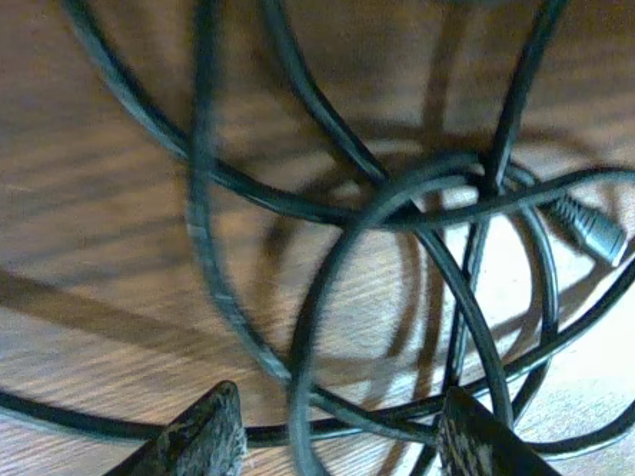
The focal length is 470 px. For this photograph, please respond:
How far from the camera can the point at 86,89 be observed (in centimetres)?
10.8

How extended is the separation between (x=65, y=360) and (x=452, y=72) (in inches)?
5.21

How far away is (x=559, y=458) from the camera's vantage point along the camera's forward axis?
18.7cm

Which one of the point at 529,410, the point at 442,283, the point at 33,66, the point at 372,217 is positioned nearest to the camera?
the point at 33,66

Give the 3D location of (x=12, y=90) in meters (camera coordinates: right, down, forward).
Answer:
(-0.065, -0.032, 0.104)

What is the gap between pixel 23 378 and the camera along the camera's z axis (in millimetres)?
118

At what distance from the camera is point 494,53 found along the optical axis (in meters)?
0.14

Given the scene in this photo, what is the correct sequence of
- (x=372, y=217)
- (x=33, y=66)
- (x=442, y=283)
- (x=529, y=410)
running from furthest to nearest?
(x=529, y=410), (x=442, y=283), (x=372, y=217), (x=33, y=66)

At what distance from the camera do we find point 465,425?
0.08 metres

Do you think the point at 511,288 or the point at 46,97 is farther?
the point at 511,288

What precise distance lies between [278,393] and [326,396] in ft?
0.05

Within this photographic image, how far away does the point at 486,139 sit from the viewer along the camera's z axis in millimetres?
146

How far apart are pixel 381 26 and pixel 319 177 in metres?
0.04

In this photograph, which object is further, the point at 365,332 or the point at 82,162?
the point at 365,332

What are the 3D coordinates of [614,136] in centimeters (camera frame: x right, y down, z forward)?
(10.9, -3.7, 16.3)

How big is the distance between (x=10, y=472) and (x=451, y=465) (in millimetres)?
112

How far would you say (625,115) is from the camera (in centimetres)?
16.3

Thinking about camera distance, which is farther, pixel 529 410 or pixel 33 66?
pixel 529 410

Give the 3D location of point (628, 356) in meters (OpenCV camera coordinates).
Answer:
(0.140, 0.053, 0.197)

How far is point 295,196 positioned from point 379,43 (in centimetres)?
4.8

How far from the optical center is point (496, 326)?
6.55 inches

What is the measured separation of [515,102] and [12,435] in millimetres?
167

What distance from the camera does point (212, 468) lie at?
0.243 ft
